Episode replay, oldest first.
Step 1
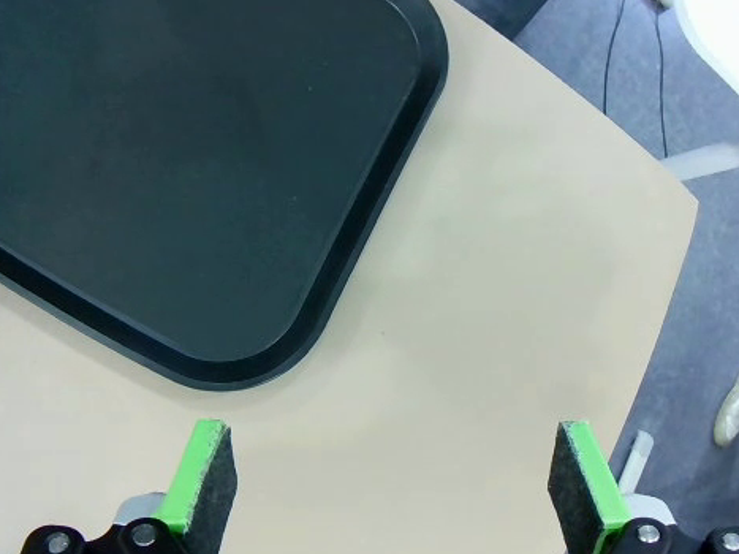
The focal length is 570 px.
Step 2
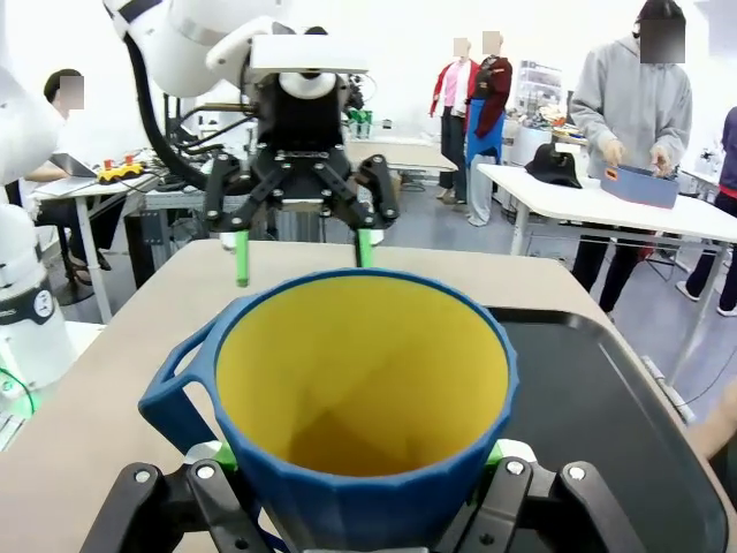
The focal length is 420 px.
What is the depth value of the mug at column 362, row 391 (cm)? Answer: roughly 14.2 cm
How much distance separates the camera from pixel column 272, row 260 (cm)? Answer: roughly 56.9 cm
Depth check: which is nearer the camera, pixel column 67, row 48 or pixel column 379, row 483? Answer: pixel column 379, row 483
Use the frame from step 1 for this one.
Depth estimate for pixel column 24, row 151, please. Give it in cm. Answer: roughly 26.5 cm
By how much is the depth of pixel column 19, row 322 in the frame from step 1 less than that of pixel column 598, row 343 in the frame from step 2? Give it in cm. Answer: 14.9 cm
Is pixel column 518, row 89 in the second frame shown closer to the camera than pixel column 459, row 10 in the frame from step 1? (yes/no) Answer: no
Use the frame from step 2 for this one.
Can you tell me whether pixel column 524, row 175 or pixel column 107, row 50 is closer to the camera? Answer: pixel column 524, row 175
